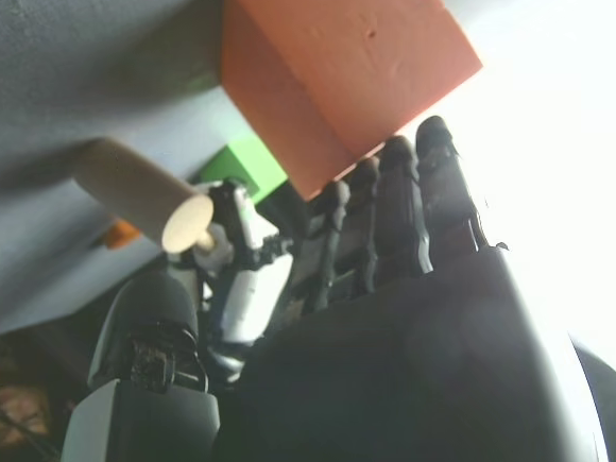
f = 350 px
1. Less than 0.2 metres between the lens and pixel <297, 56>?
Yes.
2. Let me know the depth of pixel <300, 84>. Report lengths in m.
0.171 metres.
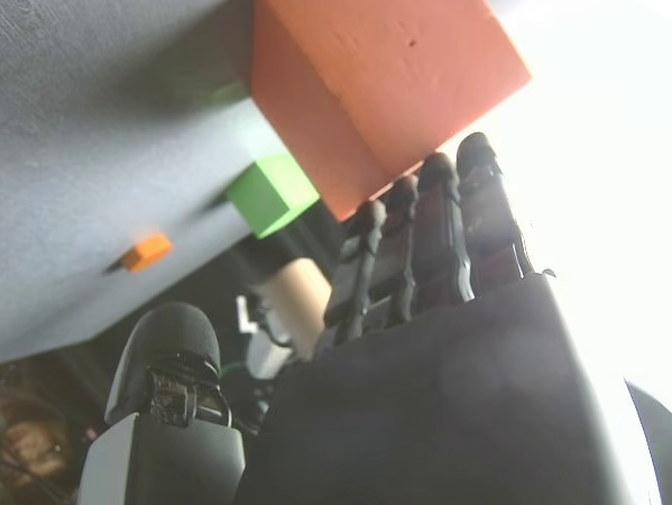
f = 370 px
3. Less than 0.4 metres between the lens and pixel <109, 126>?
Yes.
4. Let me know the depth of pixel <135, 95>. Report lengths in m.
0.183 metres.
